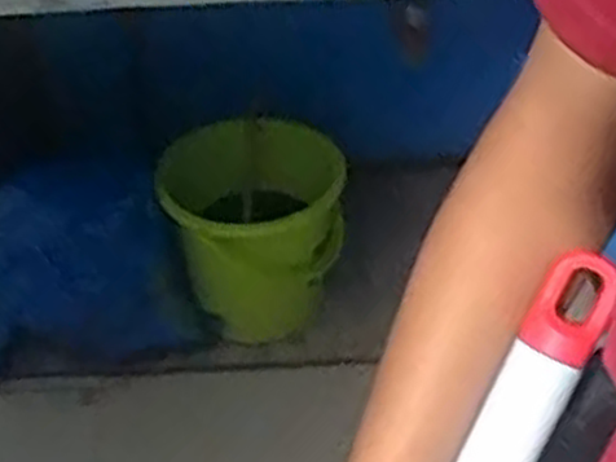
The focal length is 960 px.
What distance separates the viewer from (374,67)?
1.688m

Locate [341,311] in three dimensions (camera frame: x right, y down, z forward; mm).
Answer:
(59, 145, 1749)

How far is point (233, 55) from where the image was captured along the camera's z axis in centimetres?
166.8

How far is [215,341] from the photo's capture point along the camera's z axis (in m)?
1.749

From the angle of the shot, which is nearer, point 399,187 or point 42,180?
point 42,180

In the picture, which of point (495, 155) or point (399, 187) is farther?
point (399, 187)

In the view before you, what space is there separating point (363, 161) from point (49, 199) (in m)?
0.562

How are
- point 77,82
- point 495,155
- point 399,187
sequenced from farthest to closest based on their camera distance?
1. point 399,187
2. point 77,82
3. point 495,155

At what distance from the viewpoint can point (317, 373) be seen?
1.701 m

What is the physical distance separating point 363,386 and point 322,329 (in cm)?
16.3

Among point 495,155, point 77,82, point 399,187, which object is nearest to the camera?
point 495,155

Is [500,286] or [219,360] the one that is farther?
[219,360]

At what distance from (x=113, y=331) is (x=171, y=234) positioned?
20.4 cm

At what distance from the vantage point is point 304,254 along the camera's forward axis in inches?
63.74

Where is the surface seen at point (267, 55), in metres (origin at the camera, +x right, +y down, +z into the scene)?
(-0.072, -0.310, 1.684)

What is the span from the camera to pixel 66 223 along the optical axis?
162.6 cm

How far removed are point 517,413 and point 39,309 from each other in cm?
132.5

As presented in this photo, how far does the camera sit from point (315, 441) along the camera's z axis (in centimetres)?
159.1

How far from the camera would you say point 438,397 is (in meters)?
0.422

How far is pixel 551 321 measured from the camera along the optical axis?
1.343 ft

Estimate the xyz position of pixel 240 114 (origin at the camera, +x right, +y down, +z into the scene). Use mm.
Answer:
(-124, -212, 1743)

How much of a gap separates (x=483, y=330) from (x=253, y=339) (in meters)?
1.355

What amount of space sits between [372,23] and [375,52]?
0.053m
